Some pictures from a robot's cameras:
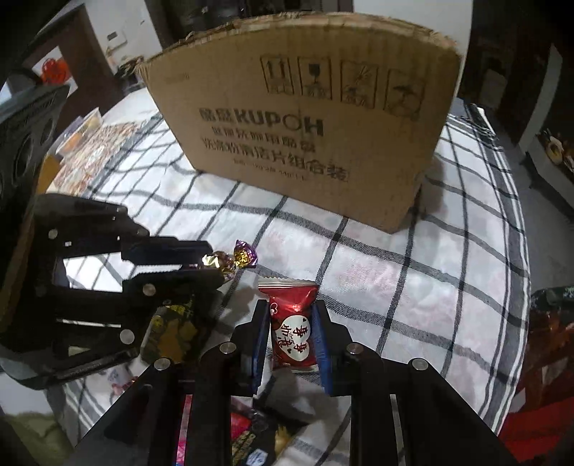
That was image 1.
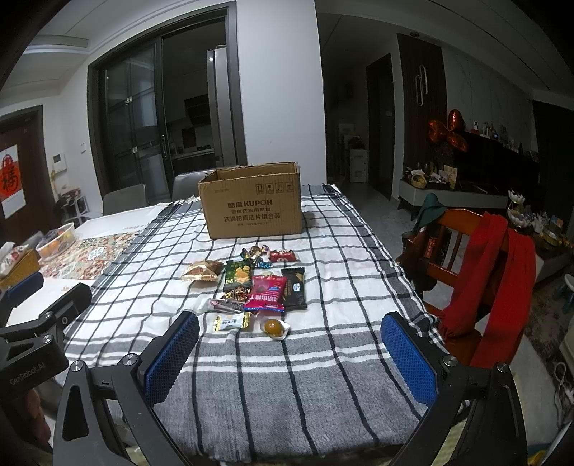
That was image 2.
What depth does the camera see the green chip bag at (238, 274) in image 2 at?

39.1 cm.

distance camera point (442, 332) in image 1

12.9 cm.

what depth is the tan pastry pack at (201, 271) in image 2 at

37.4 cm.

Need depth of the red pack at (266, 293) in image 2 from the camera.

32.4 cm.

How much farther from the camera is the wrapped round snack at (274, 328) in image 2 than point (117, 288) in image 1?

9.9 cm.

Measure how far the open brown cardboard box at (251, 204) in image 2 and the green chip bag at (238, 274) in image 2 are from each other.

17.6 cm.

